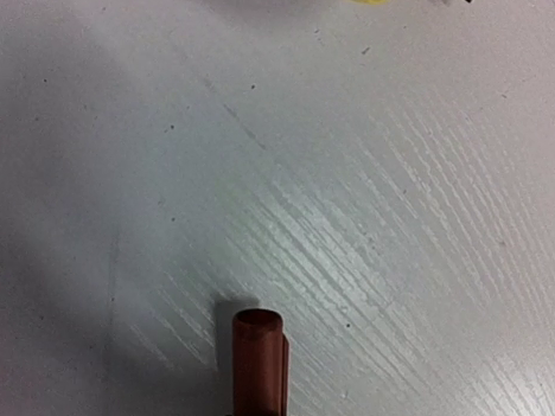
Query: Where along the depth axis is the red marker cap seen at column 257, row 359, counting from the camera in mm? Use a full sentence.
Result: In this image, the depth of the red marker cap seen at column 257, row 359 is roughly 83 mm.
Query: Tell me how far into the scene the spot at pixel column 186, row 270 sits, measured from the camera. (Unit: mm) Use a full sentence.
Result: The z-distance from the camera to the spot at pixel column 186, row 270 is 91 mm.
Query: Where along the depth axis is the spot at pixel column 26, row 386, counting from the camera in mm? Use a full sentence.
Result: The distance from the camera to the spot at pixel column 26, row 386 is 83 mm.
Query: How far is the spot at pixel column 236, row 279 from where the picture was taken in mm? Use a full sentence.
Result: Judging by eye, the spot at pixel column 236, row 279 is 94 mm from the camera.
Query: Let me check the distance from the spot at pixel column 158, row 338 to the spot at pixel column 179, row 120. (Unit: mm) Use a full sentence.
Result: The Euclidean distance from the spot at pixel column 158, row 338 to the spot at pixel column 179, row 120 measures 52 mm.
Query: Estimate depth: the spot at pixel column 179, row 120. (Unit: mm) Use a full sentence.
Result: The spot at pixel column 179, row 120 has a depth from the camera of 90 mm.
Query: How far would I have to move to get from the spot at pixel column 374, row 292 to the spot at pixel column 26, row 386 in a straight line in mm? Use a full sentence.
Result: The distance of the spot at pixel column 374, row 292 from the spot at pixel column 26, row 386 is about 95 mm.
